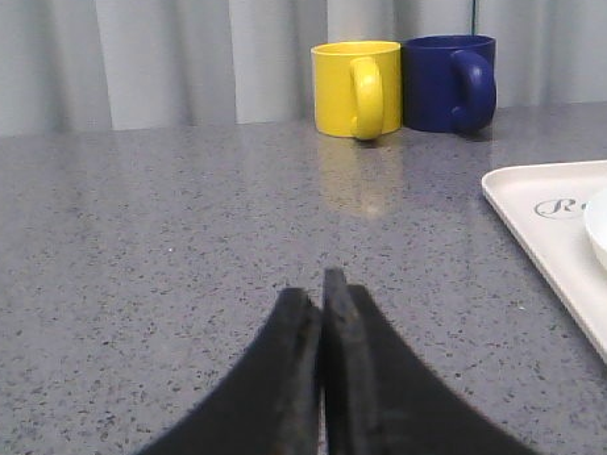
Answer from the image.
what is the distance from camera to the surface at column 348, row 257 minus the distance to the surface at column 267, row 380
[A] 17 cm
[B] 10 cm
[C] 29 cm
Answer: C
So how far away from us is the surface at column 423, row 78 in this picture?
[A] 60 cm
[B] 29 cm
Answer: A
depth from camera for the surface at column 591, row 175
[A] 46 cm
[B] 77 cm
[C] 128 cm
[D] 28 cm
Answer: A
